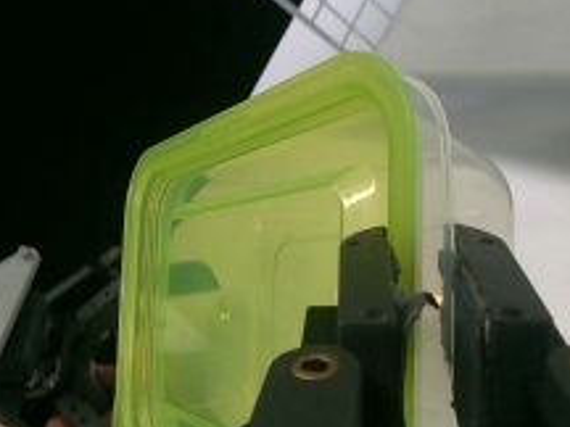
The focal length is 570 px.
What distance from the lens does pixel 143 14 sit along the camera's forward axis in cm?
111.4

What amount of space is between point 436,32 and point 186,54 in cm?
89.0

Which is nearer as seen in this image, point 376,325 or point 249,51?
point 376,325

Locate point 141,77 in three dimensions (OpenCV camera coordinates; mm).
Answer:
(-263, -254, 1139)

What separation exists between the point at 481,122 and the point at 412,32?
9.5cm

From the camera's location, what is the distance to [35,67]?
107.2cm

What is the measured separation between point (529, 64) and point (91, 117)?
0.98 m

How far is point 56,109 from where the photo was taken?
1.10 meters

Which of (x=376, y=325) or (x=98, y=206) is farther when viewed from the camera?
(x=98, y=206)

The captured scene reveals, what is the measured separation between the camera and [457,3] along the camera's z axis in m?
0.33

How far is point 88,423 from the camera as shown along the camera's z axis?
12.16 inches

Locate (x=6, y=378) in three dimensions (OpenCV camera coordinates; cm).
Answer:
(-13.8, 8.3, 30.4)

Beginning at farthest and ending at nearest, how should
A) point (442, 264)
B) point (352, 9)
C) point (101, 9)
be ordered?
1. point (101, 9)
2. point (352, 9)
3. point (442, 264)

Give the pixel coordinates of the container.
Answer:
[246, 283]

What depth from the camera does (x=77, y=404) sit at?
314mm

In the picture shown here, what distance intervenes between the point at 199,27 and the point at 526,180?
1.00 metres

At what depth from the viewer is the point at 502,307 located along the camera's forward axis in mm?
76

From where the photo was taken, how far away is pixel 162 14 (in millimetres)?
1126
